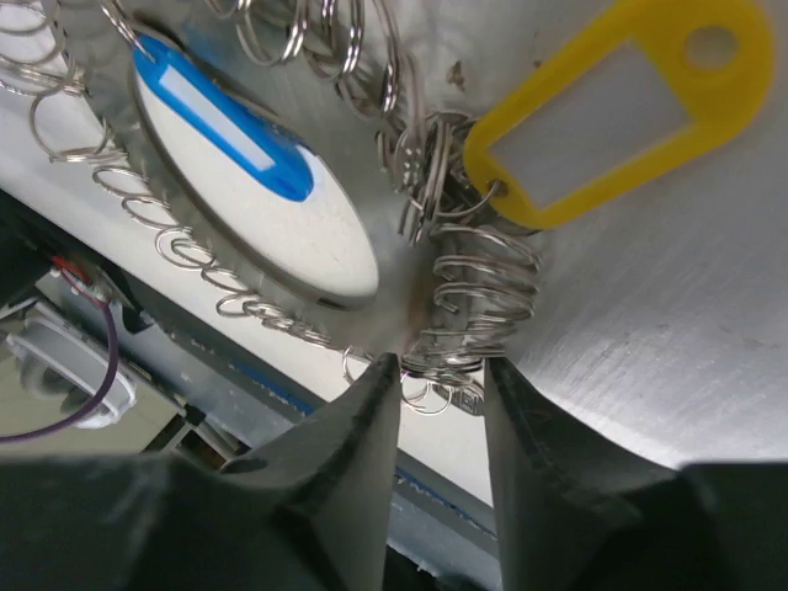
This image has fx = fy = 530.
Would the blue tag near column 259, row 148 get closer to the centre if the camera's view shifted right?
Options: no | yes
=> no
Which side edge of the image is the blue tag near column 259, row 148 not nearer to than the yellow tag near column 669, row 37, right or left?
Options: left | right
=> right
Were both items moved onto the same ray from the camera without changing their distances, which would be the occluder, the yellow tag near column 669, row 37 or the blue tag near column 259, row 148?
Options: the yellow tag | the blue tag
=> the yellow tag
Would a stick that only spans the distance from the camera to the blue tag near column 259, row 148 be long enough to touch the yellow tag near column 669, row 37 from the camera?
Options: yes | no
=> yes
